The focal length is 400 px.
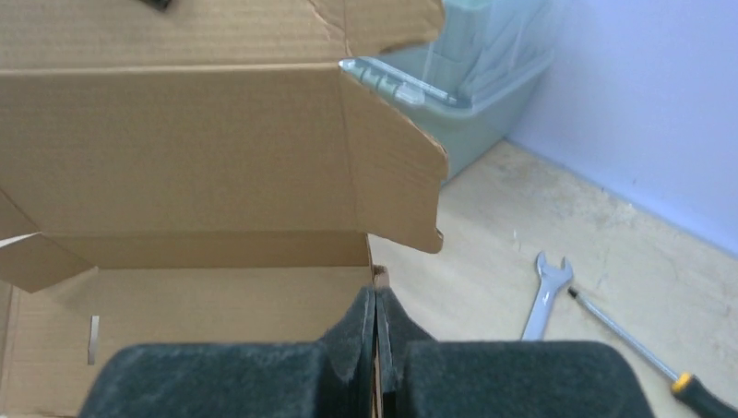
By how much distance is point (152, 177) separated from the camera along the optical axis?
6.96 inches

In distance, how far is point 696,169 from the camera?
1.389 feet

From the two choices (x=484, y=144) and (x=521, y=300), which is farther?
(x=484, y=144)

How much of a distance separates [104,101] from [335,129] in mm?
87

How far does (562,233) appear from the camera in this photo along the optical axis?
1.340ft

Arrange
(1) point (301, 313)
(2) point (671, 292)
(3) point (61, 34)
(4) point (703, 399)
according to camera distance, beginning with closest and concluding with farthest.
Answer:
(3) point (61, 34) < (1) point (301, 313) < (4) point (703, 399) < (2) point (671, 292)

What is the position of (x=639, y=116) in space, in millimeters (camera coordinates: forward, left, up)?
(436, -304, 104)

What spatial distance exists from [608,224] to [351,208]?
36.2 cm

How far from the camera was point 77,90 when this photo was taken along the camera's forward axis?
0.494 feet

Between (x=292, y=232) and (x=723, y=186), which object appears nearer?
(x=292, y=232)

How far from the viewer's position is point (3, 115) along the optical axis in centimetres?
15.8

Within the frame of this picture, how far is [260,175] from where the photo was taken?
0.17 m

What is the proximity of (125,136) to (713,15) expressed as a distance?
48.3 cm

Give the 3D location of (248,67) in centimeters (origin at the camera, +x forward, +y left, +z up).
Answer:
(14.1, 4.2, 4.9)

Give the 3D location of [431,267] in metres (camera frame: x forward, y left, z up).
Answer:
(0.362, -0.056, -0.053)

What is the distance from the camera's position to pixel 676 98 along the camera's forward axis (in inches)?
15.91

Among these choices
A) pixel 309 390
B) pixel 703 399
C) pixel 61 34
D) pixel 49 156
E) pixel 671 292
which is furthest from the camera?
pixel 671 292

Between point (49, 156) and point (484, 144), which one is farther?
point (484, 144)

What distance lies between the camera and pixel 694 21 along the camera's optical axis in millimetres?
367

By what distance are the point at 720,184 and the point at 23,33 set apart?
573 millimetres

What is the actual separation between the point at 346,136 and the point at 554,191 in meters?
0.38

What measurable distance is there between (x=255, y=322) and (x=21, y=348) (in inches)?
5.20

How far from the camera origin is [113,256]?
0.23m
